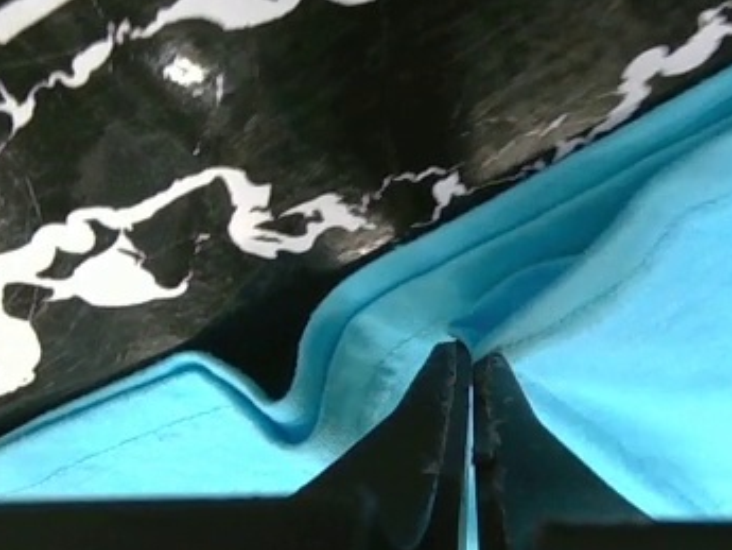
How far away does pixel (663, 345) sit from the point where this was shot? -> 153 mm.
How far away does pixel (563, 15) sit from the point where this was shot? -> 116 mm.
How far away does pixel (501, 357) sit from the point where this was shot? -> 136 mm.
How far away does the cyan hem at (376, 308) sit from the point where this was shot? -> 151 mm.
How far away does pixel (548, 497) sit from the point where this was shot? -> 80 mm.
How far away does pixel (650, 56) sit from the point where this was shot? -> 121 mm.
